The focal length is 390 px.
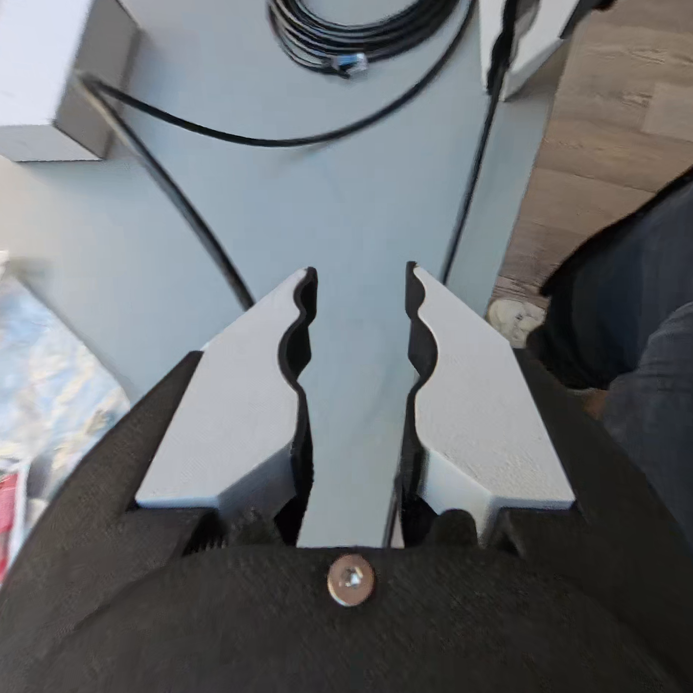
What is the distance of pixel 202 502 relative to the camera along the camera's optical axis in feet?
0.221

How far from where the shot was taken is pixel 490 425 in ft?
0.249

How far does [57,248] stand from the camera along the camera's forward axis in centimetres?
36.1

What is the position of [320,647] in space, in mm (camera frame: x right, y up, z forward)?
(-3, -33, 49)

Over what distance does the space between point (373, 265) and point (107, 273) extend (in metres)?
0.232

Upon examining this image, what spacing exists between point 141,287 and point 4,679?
0.326 meters

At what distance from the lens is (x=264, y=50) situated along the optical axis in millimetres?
344

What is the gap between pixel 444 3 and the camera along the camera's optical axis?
0.989 feet

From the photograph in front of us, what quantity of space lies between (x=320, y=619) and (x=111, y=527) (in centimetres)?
3.6

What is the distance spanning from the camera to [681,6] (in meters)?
0.971

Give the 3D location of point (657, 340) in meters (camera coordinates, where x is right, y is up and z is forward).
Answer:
(0.186, 0.005, 0.228)

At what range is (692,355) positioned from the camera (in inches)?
7.77

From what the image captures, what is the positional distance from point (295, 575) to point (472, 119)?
13.21 inches

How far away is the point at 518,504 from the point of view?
0.064 metres

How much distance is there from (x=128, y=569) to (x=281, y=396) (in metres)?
0.036

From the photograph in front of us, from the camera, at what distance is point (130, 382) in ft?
1.069

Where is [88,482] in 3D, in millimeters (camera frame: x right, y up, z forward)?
(-43, -22, 71)

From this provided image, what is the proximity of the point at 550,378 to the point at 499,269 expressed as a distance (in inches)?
8.28
